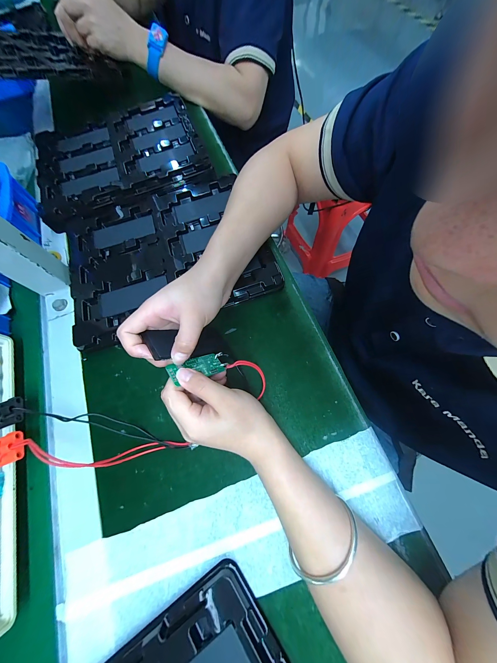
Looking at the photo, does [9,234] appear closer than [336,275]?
Yes

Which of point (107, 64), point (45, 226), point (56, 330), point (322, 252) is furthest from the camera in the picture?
point (322, 252)

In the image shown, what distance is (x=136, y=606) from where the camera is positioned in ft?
0.70

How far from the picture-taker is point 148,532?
0.760 feet

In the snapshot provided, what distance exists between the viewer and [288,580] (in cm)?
21.1

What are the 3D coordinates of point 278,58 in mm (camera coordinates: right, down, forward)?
(63, -574, 484)

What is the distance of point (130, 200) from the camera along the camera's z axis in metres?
0.36

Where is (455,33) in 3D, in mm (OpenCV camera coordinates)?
(141, -204, 157)

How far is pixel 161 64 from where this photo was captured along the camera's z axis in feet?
1.39

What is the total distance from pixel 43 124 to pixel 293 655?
95.8 cm

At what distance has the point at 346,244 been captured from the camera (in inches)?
46.93

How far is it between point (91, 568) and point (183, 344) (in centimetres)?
23.9

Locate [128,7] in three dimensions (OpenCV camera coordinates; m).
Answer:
(-0.311, -0.836, 0.594)

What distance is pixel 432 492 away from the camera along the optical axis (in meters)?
0.44

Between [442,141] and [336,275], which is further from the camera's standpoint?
[336,275]

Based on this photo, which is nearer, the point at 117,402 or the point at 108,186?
the point at 117,402

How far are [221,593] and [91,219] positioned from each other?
48.8cm

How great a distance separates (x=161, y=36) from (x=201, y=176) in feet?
0.92

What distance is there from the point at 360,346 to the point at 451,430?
0.13 m

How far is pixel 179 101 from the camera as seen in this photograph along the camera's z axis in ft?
1.44

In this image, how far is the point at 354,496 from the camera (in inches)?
9.01

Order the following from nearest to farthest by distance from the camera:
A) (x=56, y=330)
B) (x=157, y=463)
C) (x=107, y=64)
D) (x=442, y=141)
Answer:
(x=442, y=141), (x=157, y=463), (x=56, y=330), (x=107, y=64)

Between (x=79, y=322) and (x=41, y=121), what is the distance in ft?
1.89
